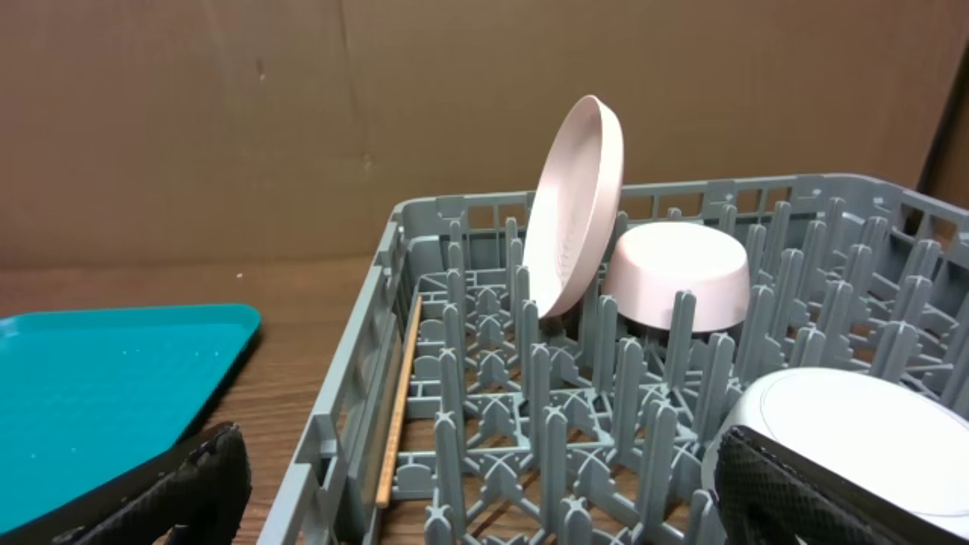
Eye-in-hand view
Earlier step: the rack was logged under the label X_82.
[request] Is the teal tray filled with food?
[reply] No, the visible part of the teal tray is empty.
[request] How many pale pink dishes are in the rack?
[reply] Two
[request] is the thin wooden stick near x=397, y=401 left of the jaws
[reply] Yes.
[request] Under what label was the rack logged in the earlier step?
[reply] X_82
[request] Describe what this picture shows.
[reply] A gray dish rack holding pink and white dishes and a thin wooden stick stands on a wooden surface beside a teal tray, with dark gripper fingers at the bottom edge.
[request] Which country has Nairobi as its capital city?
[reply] Nairobi is the capital of Kenya.
